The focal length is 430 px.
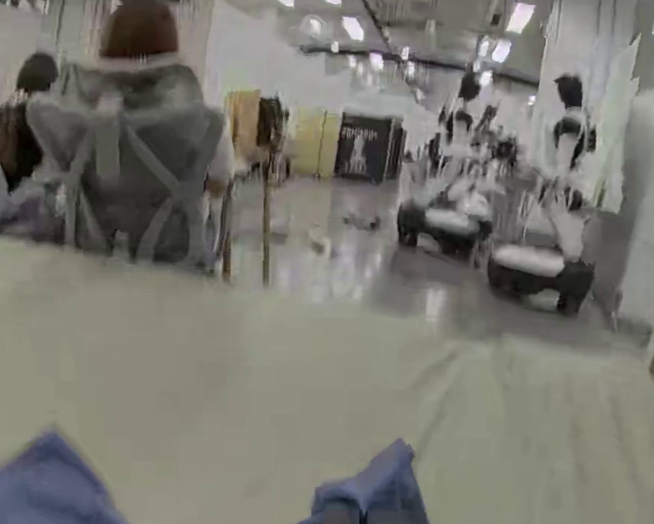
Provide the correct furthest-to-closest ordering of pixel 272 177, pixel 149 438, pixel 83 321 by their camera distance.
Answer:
pixel 272 177
pixel 83 321
pixel 149 438

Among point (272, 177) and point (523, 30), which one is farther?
point (523, 30)

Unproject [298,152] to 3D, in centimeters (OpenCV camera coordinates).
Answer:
(-50.9, -188.2, 719.7)

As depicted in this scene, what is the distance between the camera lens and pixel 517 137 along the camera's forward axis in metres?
2.39

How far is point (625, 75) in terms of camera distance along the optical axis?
2.62 metres

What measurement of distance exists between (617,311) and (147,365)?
2.85 meters

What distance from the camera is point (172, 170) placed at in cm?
107.3

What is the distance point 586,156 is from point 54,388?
2902 mm

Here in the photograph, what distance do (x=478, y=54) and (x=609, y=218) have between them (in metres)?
4.56

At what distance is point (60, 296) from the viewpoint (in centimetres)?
81.9

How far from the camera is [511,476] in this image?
44.6 cm

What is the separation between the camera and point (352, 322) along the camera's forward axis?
855 millimetres

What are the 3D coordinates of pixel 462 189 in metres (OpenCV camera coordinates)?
(1.243, -0.695, 3.820)

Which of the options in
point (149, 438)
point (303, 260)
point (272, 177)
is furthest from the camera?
point (303, 260)

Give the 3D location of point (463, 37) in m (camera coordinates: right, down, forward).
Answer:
(2.133, -3.789, 6.279)

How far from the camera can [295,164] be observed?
7.26 metres

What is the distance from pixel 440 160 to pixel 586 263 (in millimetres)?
1549

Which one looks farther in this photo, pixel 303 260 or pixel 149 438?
pixel 303 260

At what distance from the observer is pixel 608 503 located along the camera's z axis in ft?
1.28

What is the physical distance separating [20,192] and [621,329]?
11.153 ft

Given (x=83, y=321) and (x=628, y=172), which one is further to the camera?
(x=628, y=172)

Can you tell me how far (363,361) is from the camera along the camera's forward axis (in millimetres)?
707

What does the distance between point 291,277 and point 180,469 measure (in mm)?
2158
